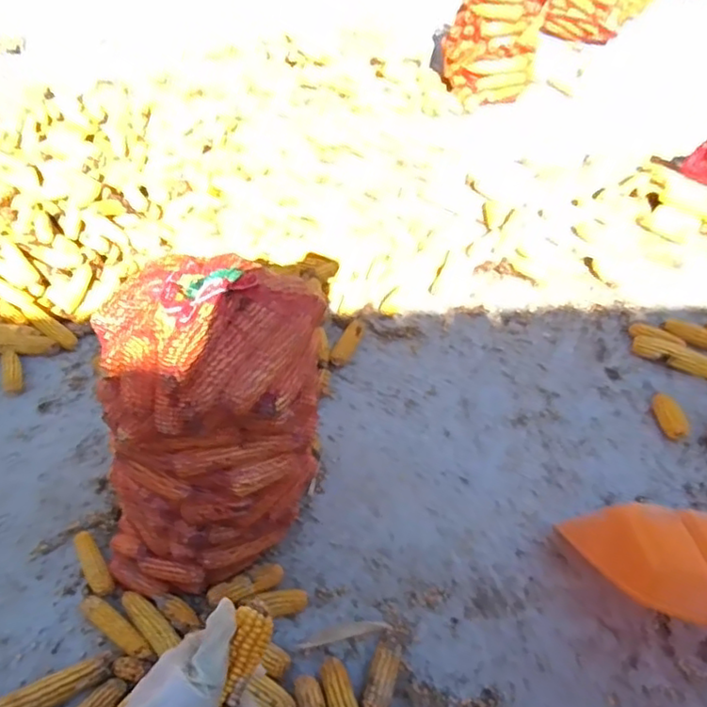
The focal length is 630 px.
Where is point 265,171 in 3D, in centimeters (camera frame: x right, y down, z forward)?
(-31.1, -57.2, 217.9)

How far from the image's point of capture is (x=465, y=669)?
992 mm

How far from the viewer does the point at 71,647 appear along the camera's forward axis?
0.944 m

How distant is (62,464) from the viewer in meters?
1.264

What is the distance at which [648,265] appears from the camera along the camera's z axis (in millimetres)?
2065

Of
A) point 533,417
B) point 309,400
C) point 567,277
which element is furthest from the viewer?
point 567,277

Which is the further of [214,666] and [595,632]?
[595,632]

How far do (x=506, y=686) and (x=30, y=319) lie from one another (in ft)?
4.738

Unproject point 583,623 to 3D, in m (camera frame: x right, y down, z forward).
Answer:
(0.388, 0.472, 1.086)

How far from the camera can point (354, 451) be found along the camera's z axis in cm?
136.7

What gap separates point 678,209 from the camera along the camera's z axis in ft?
7.530

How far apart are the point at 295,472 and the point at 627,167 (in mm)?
2181

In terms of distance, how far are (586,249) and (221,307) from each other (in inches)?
61.26

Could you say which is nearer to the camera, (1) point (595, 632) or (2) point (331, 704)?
(2) point (331, 704)

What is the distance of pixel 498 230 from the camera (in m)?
2.150

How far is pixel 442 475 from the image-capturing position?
4.382 feet

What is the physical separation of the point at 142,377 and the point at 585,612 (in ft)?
2.798

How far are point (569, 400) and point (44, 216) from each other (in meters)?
1.552

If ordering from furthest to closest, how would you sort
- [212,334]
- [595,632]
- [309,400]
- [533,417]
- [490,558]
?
[533,417] > [490,558] > [595,632] > [309,400] > [212,334]

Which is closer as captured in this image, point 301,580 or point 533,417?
point 301,580

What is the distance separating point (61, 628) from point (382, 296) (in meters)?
1.197

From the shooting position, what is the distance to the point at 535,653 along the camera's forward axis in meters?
1.029

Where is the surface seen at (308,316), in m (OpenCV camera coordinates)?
(-0.071, -0.044, 0.910)
